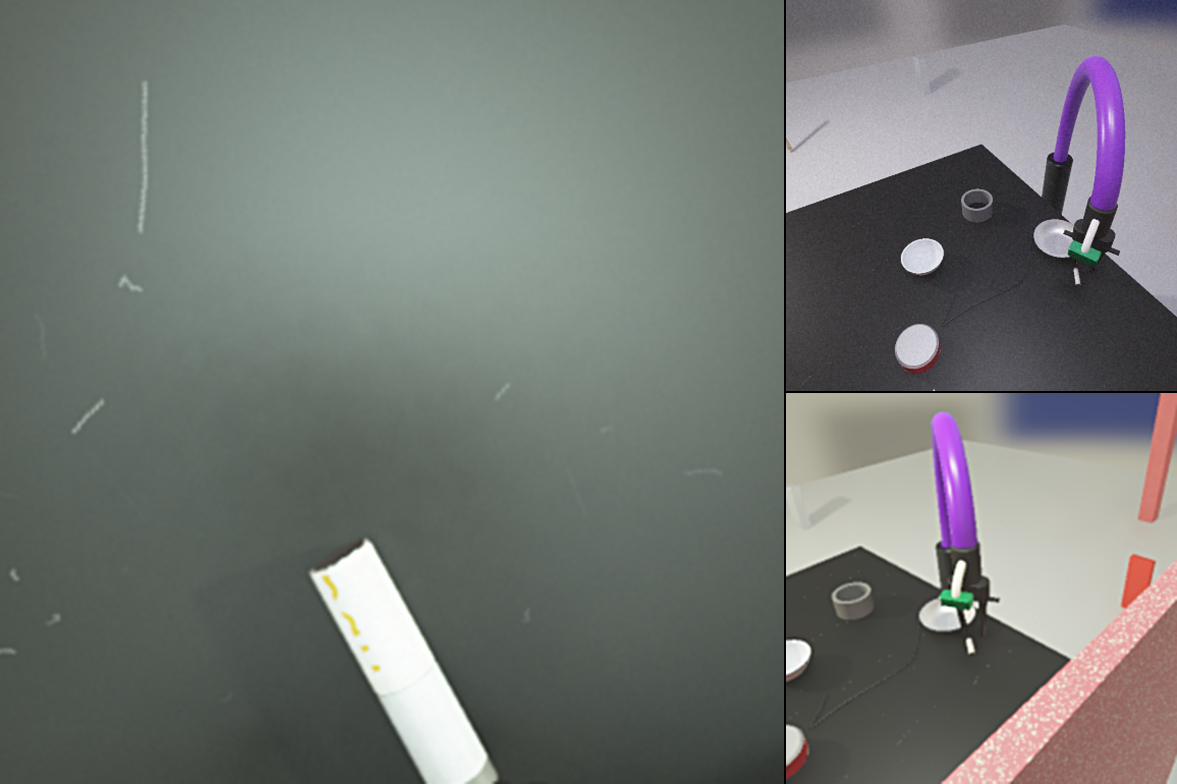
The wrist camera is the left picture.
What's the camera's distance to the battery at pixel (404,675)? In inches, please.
Seen from the camera, the battery at pixel (404,675) lies at a depth of 5.7 inches.
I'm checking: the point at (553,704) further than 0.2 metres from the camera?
No
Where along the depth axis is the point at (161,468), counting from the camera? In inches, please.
Looking through the camera, the point at (161,468) is about 6.0 inches away.
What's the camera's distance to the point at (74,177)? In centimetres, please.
The point at (74,177) has a depth from the camera of 14.8 centimetres.
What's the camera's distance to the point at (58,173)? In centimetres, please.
The point at (58,173) is at a depth of 14.7 centimetres.
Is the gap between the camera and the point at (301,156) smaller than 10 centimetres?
No
